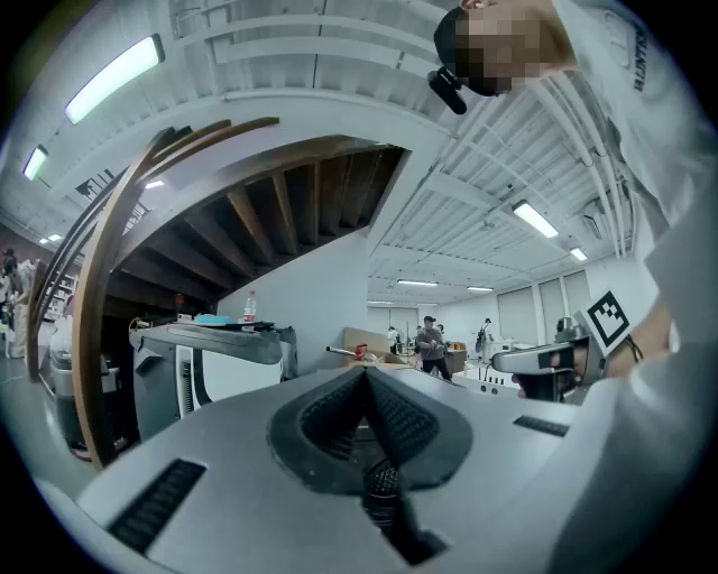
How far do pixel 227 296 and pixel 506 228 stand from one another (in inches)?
157.83

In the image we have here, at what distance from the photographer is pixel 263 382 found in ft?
1.786

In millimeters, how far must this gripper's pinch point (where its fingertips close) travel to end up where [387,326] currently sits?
5394

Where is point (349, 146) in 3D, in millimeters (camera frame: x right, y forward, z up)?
(-80, 894, 900)

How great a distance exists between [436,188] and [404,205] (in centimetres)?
37.4

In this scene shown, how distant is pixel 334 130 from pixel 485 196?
5.624 ft

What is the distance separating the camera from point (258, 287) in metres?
1.713

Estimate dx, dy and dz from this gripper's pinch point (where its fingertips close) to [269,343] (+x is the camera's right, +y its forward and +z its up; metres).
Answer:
(-0.408, 0.552, -0.194)

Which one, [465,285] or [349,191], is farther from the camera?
[465,285]

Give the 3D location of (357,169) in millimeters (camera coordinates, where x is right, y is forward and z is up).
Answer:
(-39, 1251, 984)

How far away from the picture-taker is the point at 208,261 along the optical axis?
111.1 centimetres

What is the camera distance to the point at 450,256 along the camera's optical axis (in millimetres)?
3268

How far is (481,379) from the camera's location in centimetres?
200.7

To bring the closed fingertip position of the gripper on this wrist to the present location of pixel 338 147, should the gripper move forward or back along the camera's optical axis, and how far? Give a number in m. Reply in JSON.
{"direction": "forward", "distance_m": 0.759}

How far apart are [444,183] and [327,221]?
1.269 m

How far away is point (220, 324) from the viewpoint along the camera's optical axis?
59.6 centimetres

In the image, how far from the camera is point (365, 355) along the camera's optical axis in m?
1.359

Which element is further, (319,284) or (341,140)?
(319,284)

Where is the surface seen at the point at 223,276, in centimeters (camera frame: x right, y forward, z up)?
(-135.7, 139.0, 10.4)

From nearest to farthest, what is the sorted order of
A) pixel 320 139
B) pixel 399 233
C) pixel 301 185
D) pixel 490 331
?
1. pixel 320 139
2. pixel 301 185
3. pixel 399 233
4. pixel 490 331

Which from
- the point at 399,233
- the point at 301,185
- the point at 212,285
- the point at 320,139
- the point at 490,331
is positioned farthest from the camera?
the point at 490,331

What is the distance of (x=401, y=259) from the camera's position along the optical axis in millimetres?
3436

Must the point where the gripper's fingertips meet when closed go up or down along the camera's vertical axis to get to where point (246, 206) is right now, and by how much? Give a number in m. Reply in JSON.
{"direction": "up", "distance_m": 0.578}

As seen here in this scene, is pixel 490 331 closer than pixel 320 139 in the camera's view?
No

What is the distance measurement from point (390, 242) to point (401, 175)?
5.417 feet

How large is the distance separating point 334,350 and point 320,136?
1.514 m

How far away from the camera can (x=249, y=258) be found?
1.511m
